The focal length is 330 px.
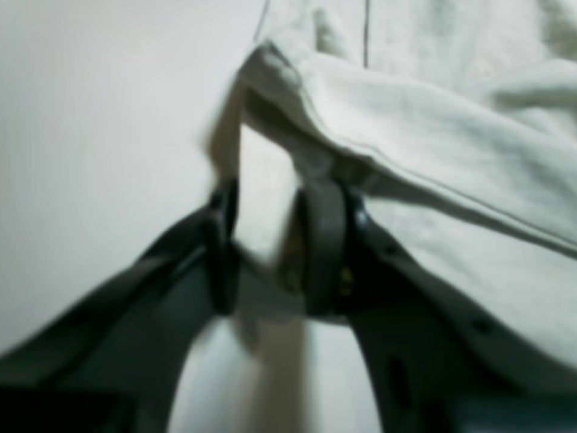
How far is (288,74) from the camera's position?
10.8 cm

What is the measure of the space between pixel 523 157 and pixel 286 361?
0.405 feet

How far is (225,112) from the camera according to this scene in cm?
12.4

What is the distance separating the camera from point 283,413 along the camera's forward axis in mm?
113

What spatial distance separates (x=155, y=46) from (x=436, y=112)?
112 millimetres

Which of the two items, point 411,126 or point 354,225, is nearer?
point 354,225

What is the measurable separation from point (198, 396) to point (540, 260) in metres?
0.147

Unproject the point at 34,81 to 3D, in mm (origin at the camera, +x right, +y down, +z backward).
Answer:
(-93, -49, -116)

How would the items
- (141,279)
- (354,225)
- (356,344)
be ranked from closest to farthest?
(141,279) → (354,225) → (356,344)

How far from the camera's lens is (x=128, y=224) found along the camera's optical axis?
114 mm

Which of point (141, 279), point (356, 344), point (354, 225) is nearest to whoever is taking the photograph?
point (141, 279)

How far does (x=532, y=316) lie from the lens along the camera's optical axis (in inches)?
5.29

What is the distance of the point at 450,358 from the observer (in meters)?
0.056

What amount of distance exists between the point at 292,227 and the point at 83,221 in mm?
73

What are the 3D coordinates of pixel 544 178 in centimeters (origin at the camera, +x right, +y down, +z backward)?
(10.5, -1.5, -13.7)

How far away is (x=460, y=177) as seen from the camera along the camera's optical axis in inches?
5.27

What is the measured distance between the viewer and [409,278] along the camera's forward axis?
69 mm

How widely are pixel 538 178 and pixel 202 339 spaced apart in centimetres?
14.7

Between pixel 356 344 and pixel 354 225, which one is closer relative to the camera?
pixel 354 225

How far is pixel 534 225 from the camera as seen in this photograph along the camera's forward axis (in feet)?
0.457

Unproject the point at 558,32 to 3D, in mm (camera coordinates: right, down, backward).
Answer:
(121, -82, -149)

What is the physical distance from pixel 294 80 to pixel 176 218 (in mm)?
63
